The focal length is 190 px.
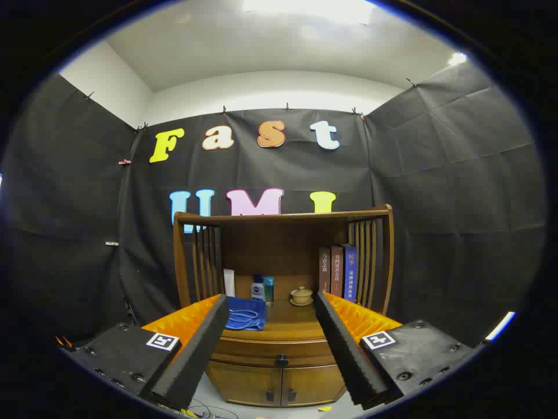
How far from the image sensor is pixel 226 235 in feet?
2.548

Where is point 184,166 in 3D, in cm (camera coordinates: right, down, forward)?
(-62.5, -33.3, 113.0)

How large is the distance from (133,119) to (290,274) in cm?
193.0

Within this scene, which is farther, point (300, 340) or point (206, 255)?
point (206, 255)

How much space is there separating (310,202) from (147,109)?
1.913 meters

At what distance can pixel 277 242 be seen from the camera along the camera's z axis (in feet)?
2.489

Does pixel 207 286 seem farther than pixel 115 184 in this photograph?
No

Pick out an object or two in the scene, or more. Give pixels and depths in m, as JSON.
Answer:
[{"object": "small white-and-blue bottle", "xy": [258, 288], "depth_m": 0.676}, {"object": "folded blue cloth", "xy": [244, 314], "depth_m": 0.474}, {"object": "saucer", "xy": [301, 304], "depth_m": 0.618}, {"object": "glossy wooden countertop", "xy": [292, 326], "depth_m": 0.470}, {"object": "small brown wooden cabinet", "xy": [275, 349], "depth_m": 0.359}]

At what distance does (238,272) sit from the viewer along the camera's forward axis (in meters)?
0.748

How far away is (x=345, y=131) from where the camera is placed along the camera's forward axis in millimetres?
1226

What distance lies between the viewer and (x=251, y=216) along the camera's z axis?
1.405 feet

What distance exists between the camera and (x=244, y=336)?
1.314ft

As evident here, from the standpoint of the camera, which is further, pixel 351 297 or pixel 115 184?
pixel 115 184

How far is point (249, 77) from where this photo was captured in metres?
1.408

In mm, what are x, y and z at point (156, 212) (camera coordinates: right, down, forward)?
(-804, 11, 1070)

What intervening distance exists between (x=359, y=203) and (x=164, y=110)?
1858mm

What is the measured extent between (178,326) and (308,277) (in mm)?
715

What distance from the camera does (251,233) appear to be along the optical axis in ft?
2.529
